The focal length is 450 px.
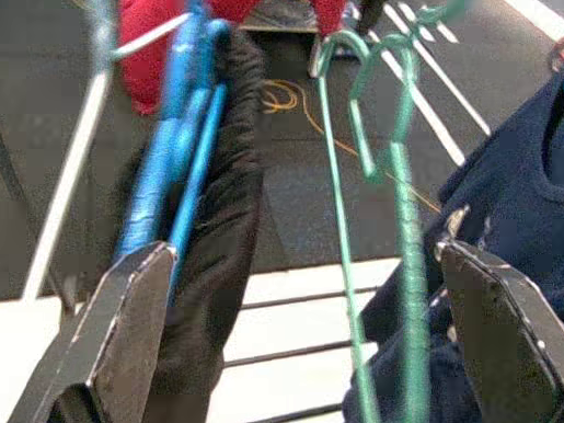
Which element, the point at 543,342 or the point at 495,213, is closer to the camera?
the point at 543,342

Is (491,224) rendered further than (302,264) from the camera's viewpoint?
No

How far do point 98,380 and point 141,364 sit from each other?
1.7cm

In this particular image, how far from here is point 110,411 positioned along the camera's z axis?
0.232 feet

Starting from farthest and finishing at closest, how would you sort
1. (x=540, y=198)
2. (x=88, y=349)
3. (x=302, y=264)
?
(x=302, y=264) > (x=540, y=198) > (x=88, y=349)

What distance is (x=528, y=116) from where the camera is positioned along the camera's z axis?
1.444 feet

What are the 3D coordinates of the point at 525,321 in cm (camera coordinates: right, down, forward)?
(4.2, 1.9, 7.8)

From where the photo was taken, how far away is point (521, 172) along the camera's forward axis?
0.423 m

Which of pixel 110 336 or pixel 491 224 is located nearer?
pixel 110 336

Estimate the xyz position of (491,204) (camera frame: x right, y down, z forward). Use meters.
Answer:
(0.216, -0.008, 0.460)

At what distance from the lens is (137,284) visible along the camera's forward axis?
8.4 cm

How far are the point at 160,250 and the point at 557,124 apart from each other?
43.3 centimetres

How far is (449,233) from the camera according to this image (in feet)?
1.644

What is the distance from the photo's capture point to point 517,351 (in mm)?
78

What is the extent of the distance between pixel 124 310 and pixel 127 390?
14mm

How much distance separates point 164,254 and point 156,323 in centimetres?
1.6

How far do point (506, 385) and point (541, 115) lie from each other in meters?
0.420

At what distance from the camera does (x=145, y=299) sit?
3.42 inches

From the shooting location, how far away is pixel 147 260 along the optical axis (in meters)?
0.093

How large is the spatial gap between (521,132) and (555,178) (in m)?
0.068

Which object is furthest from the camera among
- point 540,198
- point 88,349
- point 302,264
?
point 302,264

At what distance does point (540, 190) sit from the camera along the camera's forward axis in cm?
39.2

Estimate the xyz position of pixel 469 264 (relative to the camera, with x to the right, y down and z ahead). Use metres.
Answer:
(0.042, 0.012, 0.099)
